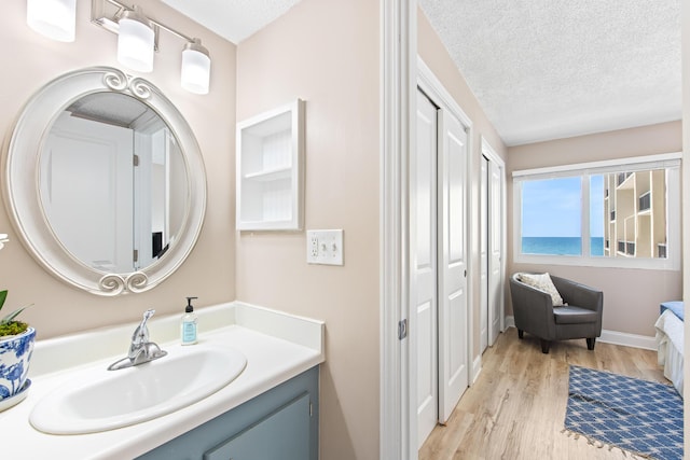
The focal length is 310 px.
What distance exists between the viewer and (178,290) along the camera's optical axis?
1352 millimetres

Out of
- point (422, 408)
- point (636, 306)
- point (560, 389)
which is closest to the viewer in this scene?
point (422, 408)

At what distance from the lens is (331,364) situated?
117 centimetres

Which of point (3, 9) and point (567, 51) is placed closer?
point (3, 9)

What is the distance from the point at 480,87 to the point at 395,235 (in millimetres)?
2099

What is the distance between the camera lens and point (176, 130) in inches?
52.6

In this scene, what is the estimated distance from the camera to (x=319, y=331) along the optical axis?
1.19m

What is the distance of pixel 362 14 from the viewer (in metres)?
1.11

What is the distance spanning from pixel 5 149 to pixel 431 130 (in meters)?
1.89

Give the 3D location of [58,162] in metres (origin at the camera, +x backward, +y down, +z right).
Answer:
(-1.04, -0.23, -0.97)

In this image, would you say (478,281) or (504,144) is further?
(504,144)

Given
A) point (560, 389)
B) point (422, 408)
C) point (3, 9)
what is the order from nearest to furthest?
point (3, 9), point (422, 408), point (560, 389)

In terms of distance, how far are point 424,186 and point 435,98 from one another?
1.82ft

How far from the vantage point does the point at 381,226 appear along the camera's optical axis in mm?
1035

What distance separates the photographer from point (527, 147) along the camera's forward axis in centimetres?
400

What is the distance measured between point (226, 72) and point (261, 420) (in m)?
1.55

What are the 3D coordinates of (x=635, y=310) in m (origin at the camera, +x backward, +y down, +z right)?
(-3.33, 0.88, 3.17)

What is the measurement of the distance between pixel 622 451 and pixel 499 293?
2.12 m

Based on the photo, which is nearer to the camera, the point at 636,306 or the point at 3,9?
the point at 3,9

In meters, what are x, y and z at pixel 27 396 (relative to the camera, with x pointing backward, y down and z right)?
(-0.85, 0.47, -0.89)

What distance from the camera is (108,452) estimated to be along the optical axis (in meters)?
0.64

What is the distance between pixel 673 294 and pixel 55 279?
4.89m

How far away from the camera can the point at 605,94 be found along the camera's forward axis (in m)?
2.62
